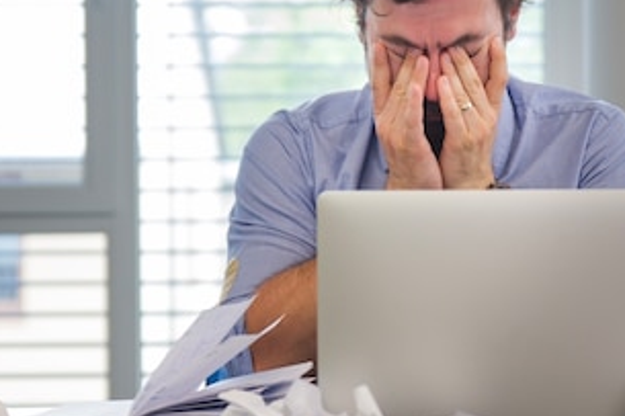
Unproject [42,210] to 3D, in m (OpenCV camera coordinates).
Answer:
(-0.59, 0.00, 3.11)

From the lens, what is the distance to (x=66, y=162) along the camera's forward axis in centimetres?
312

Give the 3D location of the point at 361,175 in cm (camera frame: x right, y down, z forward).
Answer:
(7, -5, 204)

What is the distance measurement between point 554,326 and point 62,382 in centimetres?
223

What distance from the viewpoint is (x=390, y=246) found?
3.58 feet

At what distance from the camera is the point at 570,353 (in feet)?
3.55

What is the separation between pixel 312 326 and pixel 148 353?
1586 millimetres

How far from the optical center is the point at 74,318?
124 inches

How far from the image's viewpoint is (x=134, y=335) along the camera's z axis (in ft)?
10.3

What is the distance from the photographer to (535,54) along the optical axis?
3.16 meters

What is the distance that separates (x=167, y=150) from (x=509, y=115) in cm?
121

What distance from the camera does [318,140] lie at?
2069 mm

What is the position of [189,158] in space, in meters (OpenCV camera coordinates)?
(-0.27, -0.11, 3.14)

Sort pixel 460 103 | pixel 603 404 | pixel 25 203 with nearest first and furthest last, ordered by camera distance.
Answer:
1. pixel 603 404
2. pixel 460 103
3. pixel 25 203

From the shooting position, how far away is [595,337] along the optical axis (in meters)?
1.08

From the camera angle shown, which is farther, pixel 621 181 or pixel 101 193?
pixel 101 193

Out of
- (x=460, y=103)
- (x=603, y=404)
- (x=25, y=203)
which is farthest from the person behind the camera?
(x=25, y=203)

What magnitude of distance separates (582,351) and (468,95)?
0.85m

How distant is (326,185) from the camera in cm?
202

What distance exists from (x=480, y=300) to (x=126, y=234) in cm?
212

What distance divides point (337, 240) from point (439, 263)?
8 cm

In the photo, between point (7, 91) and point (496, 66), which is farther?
point (7, 91)

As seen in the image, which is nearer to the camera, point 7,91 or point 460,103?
point 460,103
